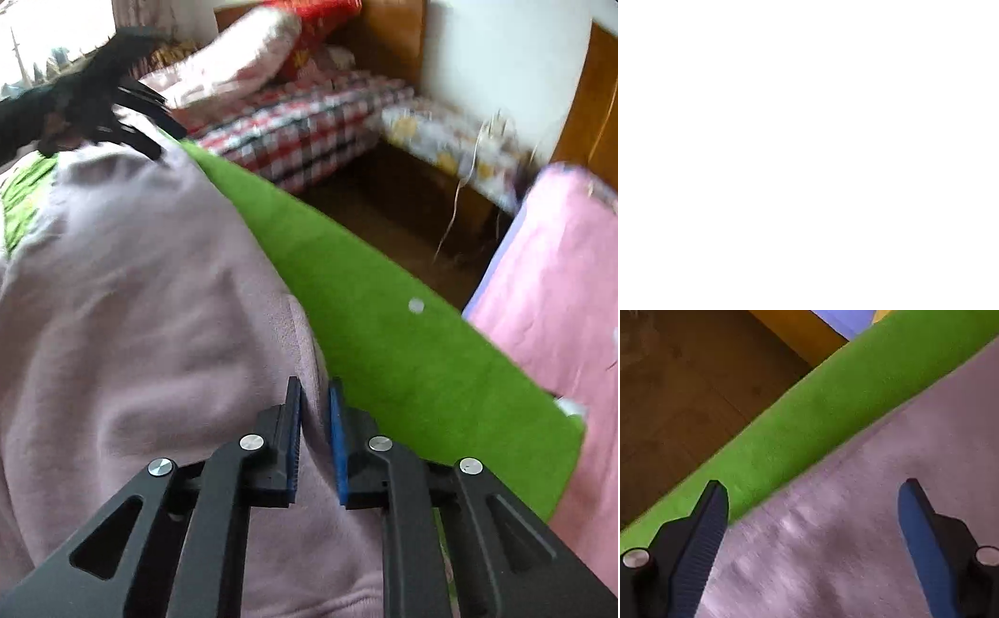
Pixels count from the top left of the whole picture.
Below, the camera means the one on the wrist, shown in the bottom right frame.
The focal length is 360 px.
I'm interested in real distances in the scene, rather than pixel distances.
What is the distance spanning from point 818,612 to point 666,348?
0.772 m

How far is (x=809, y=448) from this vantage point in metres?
0.182

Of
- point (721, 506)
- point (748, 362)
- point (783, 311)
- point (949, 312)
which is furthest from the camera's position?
point (748, 362)

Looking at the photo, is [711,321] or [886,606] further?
[711,321]

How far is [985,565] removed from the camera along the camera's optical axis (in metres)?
0.077

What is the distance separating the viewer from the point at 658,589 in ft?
0.242

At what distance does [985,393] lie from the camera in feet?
0.611

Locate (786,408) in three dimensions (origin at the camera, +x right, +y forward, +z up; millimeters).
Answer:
(-12, 188, 29)

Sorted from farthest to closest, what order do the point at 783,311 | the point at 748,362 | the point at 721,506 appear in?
the point at 748,362
the point at 783,311
the point at 721,506

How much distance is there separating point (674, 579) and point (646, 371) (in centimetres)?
78.2

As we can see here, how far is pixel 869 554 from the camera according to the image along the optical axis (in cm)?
15.9

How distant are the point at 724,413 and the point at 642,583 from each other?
0.704 meters

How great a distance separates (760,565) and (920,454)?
0.300 ft

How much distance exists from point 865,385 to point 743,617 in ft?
0.449

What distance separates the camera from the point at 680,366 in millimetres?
760

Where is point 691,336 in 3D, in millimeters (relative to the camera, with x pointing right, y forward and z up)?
(-283, 782, 293)

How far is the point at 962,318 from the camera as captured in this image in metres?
0.222

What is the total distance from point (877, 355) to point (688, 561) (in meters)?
0.164

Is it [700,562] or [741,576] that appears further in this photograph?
[741,576]

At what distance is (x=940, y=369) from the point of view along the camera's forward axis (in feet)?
0.684

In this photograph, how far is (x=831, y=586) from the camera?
15.6 centimetres

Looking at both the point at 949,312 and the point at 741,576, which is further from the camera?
the point at 949,312

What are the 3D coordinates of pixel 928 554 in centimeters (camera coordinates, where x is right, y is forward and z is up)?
(3.3, 9.5, -2.6)
